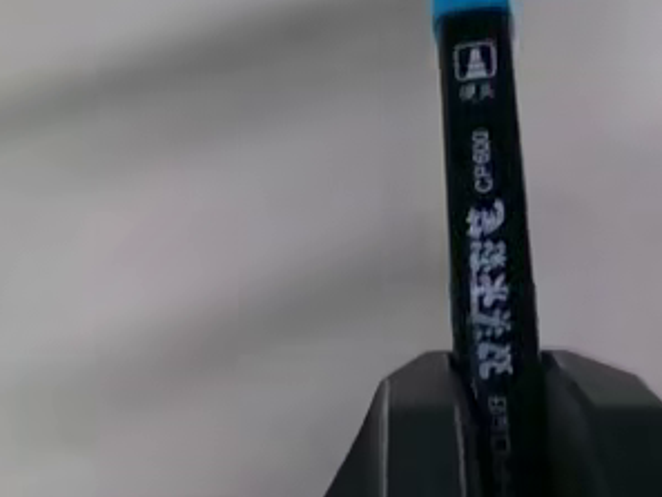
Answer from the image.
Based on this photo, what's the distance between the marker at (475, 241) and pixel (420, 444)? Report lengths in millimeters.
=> About 30 millimetres
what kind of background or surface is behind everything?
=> it's a plain, blurry light grey surface with some soft shadows.
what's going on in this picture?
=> a gripper's dark fingers are at the bottom edge, with a black marker that has a blue end and white printing standing out against a blurry pale grey background.
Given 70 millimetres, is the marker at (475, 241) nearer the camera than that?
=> Nope
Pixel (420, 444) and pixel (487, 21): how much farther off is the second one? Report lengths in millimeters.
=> About 35 millimetres
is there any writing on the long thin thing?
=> yes, there is
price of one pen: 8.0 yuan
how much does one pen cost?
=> 8.0 yuan
